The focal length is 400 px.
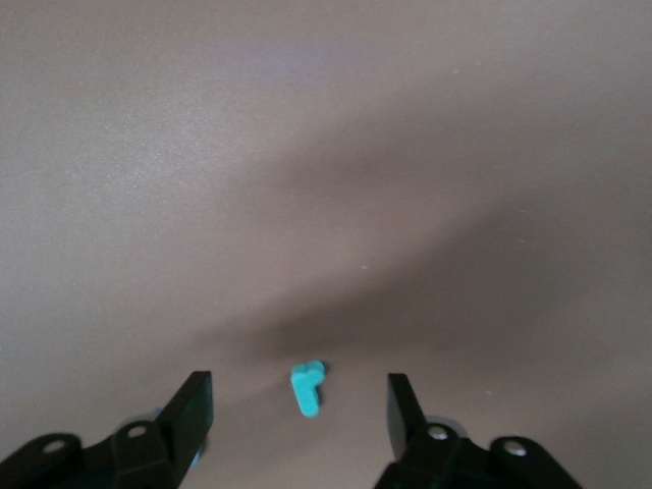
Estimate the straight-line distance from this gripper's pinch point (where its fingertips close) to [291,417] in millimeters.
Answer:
55

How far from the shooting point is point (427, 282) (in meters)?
0.19

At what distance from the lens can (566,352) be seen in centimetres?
20.4

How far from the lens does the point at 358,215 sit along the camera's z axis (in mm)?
184

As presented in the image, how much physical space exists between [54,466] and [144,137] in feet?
0.42

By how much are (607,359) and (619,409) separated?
0.03m

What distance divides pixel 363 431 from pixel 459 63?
0.615ft

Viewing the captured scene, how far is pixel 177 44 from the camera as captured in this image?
166mm

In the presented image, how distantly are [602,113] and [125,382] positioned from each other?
26.3 cm

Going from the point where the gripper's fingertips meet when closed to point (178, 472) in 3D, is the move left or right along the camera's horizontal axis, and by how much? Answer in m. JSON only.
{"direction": "left", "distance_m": 0.035}

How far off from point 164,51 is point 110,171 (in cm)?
5.8

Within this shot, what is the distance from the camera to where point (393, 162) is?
0.18 metres

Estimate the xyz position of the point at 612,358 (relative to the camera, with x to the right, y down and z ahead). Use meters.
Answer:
(0.149, 0.059, 0.205)

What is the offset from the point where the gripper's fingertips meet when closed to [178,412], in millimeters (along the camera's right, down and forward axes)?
(-36, -8, -41)

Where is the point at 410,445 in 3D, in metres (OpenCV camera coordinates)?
(0.022, 0.054, 0.105)

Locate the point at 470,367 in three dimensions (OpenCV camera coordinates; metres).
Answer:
(0.074, 0.063, 0.204)

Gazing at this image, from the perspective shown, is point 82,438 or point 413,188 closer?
point 413,188

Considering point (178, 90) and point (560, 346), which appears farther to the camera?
point (560, 346)

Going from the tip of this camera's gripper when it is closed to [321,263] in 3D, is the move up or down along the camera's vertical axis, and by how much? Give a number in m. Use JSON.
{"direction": "up", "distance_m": 0.052}

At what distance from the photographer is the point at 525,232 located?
0.617 ft

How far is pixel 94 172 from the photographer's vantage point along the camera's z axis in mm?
177

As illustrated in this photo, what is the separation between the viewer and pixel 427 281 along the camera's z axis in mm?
193

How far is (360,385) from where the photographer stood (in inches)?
8.06

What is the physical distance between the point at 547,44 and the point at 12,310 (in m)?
0.28

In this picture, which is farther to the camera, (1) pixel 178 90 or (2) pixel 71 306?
(2) pixel 71 306
